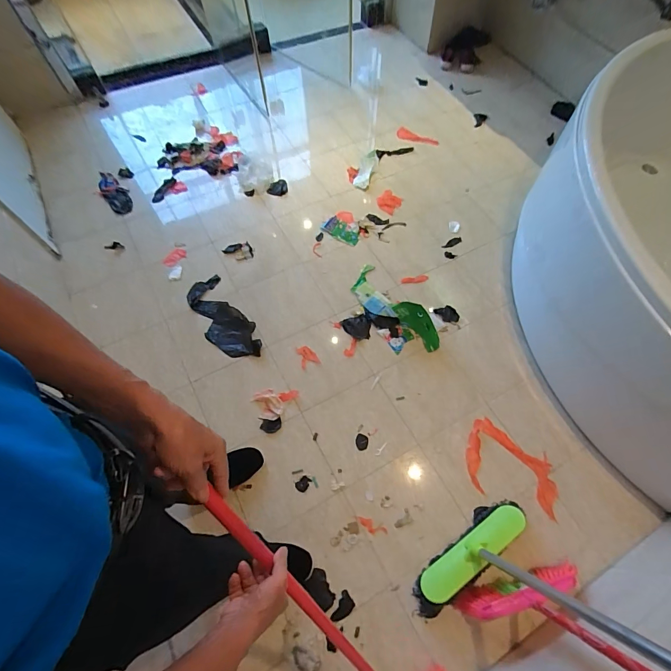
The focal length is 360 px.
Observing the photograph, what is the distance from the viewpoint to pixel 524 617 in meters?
0.879

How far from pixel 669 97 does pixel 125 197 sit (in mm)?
2019

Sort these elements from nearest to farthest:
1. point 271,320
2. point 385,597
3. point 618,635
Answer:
1. point 618,635
2. point 385,597
3. point 271,320

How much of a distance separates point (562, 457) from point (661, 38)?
123.3 centimetres

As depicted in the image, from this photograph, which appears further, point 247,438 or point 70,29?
point 70,29

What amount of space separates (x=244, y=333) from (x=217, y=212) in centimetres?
62.2

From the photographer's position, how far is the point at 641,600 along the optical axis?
2.425 ft

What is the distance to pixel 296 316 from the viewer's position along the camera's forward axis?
1.397 meters

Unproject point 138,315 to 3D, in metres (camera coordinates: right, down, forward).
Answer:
(-0.727, -0.069, 1.395)

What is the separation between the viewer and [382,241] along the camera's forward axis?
61.34 inches

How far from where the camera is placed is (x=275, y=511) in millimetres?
1081

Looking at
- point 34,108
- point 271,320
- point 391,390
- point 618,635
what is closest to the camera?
point 618,635

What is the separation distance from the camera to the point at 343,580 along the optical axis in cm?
97.8

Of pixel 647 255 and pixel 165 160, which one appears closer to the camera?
pixel 647 255

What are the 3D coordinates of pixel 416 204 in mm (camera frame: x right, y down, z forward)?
(373, -581, 1625)

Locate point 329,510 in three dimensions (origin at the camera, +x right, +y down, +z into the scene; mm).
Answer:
(-13, 547, 1078)

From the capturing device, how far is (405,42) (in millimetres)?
1614

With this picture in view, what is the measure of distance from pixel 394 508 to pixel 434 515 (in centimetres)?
12.5

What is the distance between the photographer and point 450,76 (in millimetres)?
1678

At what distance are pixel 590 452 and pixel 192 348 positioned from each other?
54.97 inches

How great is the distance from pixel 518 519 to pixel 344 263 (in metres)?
1.115

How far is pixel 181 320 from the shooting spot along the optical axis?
140.0 centimetres

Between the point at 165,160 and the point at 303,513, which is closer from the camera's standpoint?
the point at 303,513
